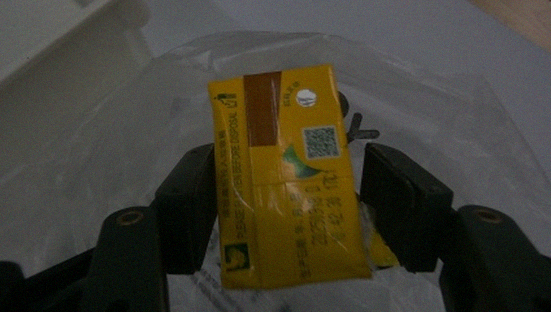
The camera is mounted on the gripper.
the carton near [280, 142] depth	0.082m
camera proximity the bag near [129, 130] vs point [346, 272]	Point [346, 272]
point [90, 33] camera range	0.138m
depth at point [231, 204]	0.078m
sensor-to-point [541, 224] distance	0.170m
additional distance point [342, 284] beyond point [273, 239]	0.093m
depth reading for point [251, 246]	0.076m
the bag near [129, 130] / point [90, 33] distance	0.054m
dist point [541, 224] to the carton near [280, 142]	0.188m
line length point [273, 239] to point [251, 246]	0.006m
